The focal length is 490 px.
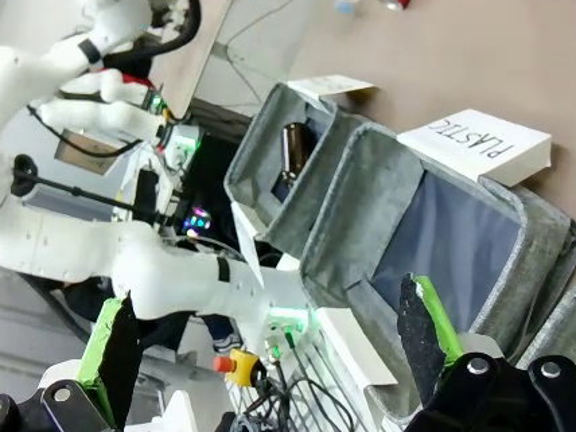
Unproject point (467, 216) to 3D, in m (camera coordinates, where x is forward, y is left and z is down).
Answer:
(0.518, -0.198, 0.002)

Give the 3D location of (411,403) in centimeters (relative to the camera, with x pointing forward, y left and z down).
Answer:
(45.2, -12.3, 18.4)

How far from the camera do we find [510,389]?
9.5 cm

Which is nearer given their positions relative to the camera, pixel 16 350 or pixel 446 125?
pixel 446 125

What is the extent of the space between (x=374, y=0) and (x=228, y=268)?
1.813ft

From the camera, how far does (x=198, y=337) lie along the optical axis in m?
2.761

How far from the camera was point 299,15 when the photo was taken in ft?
9.316

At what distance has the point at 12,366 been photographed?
140.87 inches

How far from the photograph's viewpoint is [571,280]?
0.389m

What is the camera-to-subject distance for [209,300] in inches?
35.08

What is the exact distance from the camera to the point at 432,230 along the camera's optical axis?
1.824 ft

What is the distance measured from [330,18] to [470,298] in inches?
25.90

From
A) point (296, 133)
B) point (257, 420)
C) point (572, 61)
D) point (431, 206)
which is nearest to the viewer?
point (572, 61)

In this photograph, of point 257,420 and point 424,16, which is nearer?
point 424,16

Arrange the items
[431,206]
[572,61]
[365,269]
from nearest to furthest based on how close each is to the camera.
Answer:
[572,61] < [431,206] < [365,269]

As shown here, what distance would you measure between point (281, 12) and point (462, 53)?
244.7cm

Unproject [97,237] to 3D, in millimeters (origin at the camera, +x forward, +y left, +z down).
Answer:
(764, 311, 38)

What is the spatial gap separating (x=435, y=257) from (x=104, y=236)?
525mm

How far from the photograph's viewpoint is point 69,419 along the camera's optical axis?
0.294 feet

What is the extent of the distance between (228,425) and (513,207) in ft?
3.095

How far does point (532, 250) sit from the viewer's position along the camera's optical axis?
34.8 cm

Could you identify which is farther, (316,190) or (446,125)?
(316,190)

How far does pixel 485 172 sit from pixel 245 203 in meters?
0.520
